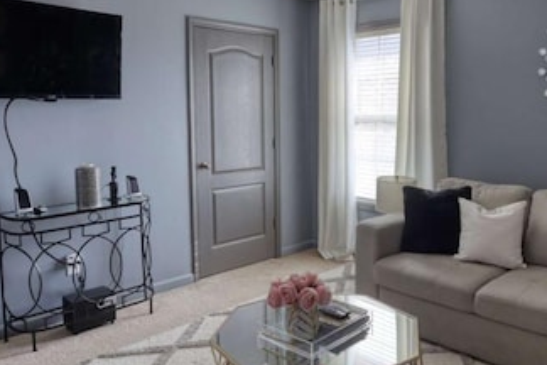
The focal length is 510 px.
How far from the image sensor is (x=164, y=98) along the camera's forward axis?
408 centimetres

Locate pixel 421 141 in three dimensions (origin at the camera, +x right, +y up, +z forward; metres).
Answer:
(1.22, 0.35, 4.10)

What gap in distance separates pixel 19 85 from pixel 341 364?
247cm

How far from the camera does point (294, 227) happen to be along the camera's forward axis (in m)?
5.16

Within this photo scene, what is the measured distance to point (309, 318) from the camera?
217 centimetres

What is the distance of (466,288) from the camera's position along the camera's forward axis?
2.83 metres

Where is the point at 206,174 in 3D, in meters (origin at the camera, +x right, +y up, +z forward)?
(-0.54, 0.08, 4.41)

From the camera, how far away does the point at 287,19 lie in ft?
15.8

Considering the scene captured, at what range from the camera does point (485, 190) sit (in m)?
3.42

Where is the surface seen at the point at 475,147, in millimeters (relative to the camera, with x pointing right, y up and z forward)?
(1584, 275, 3858)

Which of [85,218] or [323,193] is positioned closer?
[85,218]

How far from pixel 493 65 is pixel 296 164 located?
84.3 inches

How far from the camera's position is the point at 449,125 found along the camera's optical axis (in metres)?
4.00

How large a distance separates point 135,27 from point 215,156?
1224mm

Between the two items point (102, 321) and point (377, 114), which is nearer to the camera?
point (102, 321)

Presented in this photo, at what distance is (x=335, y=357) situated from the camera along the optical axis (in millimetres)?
2067

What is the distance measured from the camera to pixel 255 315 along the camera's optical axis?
249cm

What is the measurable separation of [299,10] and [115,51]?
2057mm

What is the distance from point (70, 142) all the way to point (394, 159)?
8.51 feet

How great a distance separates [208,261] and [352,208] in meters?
1.38

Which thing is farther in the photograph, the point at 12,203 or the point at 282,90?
the point at 282,90
